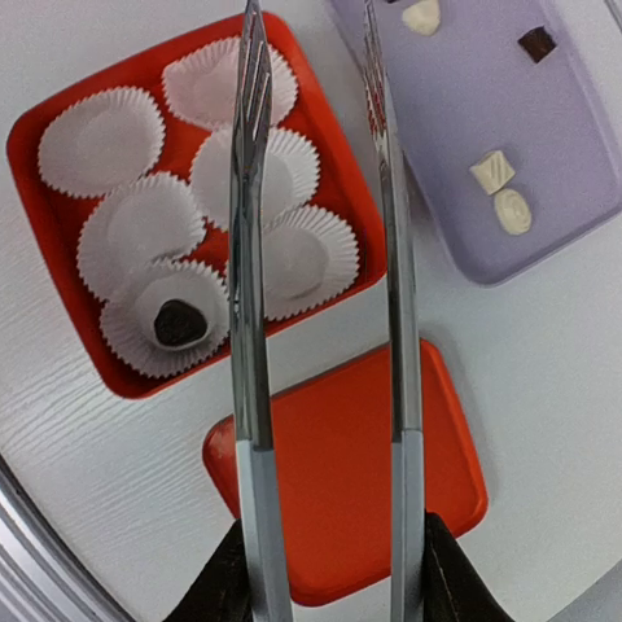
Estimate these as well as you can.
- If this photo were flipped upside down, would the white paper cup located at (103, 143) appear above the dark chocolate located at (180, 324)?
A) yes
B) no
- B
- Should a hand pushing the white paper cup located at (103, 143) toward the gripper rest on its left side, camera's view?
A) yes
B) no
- A
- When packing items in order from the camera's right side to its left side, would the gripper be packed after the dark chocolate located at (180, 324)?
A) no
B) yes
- A
